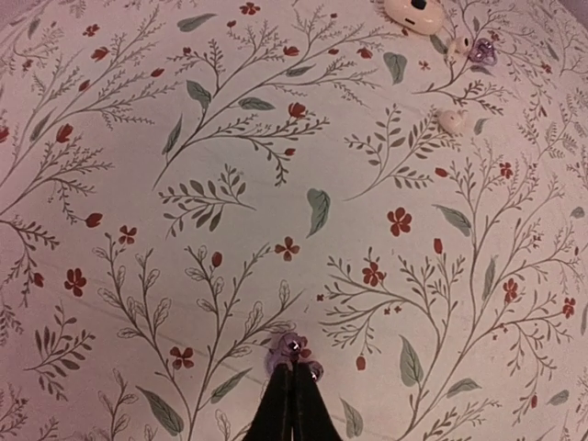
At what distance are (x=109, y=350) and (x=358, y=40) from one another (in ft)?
0.89

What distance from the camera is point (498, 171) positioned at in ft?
0.64

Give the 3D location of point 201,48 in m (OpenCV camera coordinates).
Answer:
(-0.066, -0.123, 0.201)

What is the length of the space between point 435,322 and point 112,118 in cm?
24.3

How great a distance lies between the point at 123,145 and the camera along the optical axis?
17.8cm

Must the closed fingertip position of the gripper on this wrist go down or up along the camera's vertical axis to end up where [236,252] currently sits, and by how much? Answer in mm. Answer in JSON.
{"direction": "up", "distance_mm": 32}

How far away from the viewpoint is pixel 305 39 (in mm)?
209

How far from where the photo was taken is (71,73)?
0.19 meters

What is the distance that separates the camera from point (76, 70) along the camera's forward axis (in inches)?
7.54

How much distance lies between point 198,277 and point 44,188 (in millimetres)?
128

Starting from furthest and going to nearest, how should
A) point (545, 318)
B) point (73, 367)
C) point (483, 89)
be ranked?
point (483, 89)
point (545, 318)
point (73, 367)

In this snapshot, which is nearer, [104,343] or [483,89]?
[104,343]

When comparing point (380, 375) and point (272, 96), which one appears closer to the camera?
point (380, 375)

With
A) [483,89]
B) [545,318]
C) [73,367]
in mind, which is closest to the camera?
[73,367]

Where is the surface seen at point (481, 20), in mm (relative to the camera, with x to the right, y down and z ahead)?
(200, -205, 242)

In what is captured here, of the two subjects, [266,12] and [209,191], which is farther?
[266,12]

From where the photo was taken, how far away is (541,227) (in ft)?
0.61

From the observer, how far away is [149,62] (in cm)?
19.6

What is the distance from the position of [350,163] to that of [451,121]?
0.08 meters

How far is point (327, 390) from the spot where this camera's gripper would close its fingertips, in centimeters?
7.4

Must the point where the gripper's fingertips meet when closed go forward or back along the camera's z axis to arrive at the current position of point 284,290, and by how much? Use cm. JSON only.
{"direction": "forward", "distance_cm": 7.0}

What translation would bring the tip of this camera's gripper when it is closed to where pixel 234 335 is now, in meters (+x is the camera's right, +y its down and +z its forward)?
(-0.030, 0.011, 0.062)

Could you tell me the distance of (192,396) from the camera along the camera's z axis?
0.475 feet

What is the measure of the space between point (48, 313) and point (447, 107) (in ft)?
1.01

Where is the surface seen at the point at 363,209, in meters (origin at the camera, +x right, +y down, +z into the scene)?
(0.042, -0.004, 0.178)

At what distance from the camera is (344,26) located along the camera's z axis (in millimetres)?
217

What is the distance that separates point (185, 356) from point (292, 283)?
0.07 meters
